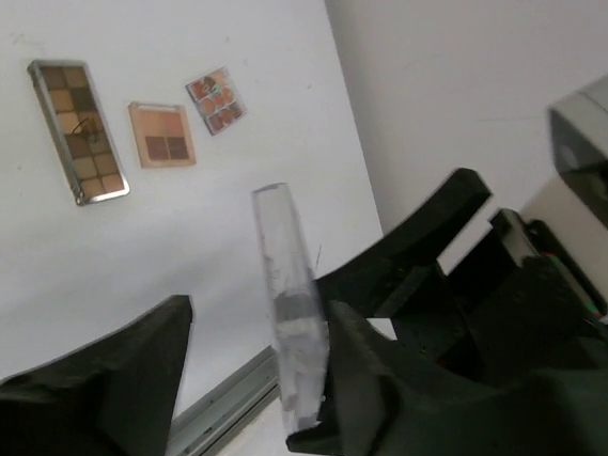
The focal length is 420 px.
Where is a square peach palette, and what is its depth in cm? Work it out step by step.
Position in the image: (159, 135)
Edges: (155, 104), (169, 166)
Size in the image = sqrt((169 - 155)^2 + (166 - 104)^2) = 64 px
Real size ≈ 6.8 cm
Distance from the camera = focal length * real size / size in the image = 420 * 6.8 / 64 = 44.6 cm
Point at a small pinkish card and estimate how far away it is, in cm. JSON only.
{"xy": [216, 100], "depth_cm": 52.5}
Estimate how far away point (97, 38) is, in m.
0.413
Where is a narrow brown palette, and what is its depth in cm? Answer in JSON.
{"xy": [79, 130], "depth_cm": 38.7}
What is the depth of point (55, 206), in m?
0.369
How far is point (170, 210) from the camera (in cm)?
46.1
